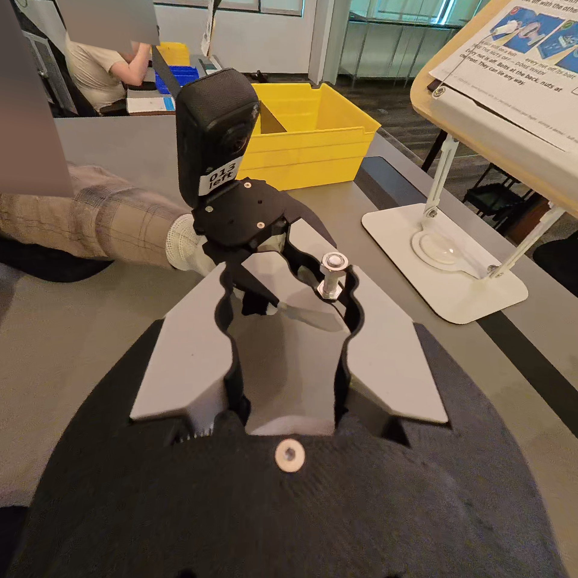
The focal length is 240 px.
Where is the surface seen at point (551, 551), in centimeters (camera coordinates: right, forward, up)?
(4.5, 4.1, -4.5)

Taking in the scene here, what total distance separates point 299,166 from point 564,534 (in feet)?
1.64

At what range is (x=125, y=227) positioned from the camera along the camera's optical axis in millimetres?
261

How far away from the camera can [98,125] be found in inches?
20.54

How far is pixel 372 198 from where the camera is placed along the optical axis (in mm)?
454

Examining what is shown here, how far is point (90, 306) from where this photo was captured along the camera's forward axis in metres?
0.28

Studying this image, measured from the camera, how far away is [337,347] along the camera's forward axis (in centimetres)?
27.3

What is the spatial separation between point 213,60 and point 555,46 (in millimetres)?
2555

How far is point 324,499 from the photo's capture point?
0.04 metres

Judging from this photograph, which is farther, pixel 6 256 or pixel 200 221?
pixel 6 256

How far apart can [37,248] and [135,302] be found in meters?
0.14

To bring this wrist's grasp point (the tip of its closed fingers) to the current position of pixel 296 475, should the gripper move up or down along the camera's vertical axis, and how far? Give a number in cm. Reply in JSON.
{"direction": "down", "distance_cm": 5.1}

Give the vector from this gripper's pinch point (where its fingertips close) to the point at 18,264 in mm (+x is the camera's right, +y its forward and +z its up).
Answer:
(-318, 132, 14)

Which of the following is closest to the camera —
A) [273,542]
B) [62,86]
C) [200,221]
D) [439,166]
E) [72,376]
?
[273,542]

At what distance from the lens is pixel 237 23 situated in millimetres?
3749

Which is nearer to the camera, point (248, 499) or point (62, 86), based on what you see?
point (248, 499)

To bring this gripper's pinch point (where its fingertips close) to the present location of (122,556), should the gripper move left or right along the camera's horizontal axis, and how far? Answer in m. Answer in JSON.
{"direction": "left", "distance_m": 0.026}

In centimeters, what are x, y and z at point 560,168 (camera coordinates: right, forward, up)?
(21.7, 19.4, 9.6)

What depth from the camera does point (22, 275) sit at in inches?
11.39

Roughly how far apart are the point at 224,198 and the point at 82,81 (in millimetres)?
2357

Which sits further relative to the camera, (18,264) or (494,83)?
(18,264)

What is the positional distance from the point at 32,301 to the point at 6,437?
0.14m

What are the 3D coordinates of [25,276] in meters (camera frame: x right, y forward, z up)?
(-0.314, 0.290, 0.015)

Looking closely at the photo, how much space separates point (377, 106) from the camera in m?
3.96

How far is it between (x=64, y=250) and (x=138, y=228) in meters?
0.11

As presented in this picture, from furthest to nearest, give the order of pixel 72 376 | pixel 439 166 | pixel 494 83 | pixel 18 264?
pixel 439 166
pixel 18 264
pixel 494 83
pixel 72 376

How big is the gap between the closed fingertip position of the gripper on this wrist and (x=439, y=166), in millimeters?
316
